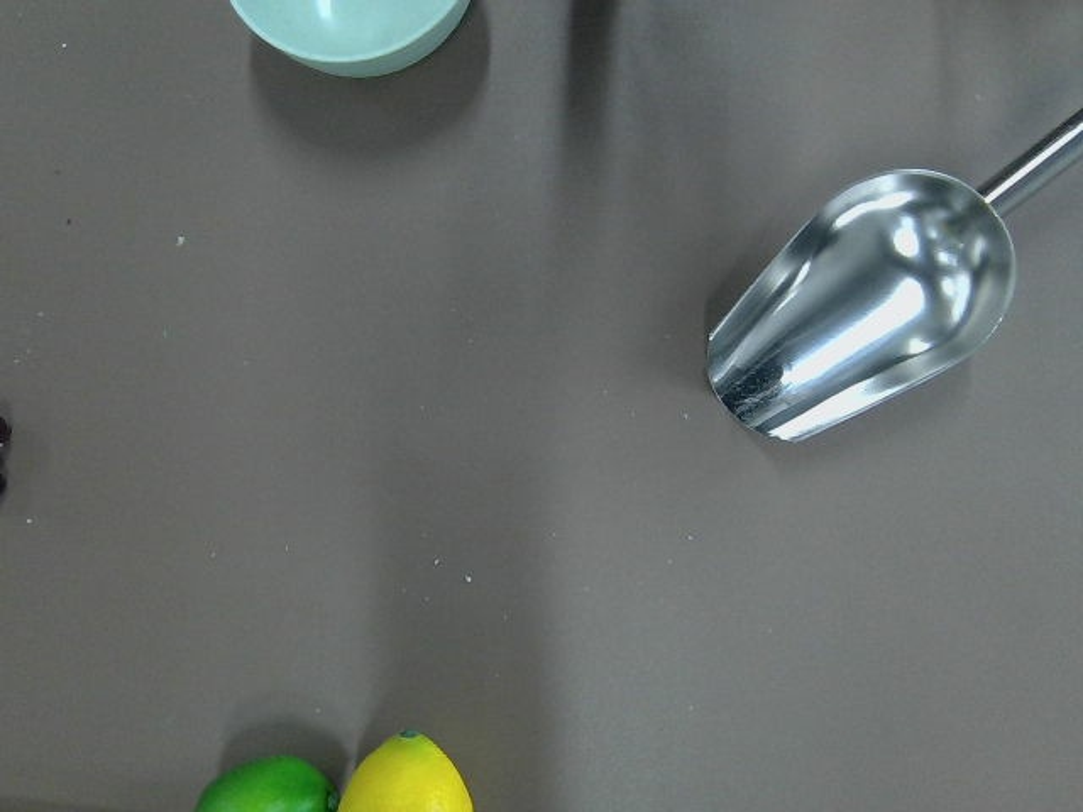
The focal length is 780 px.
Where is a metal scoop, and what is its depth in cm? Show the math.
Pixel: (892, 286)
Edges: (863, 181), (953, 362)
Span in the image = sqrt((953 - 863)^2 + (362 - 181)^2) = 202 px
True span: about 9.7 cm
Distance from the camera = focal length * true span / span in the image = 780 * 9.7 / 202 = 37.5 cm
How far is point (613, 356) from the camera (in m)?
0.412
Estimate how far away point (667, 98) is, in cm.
41.8
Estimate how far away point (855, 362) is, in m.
0.380
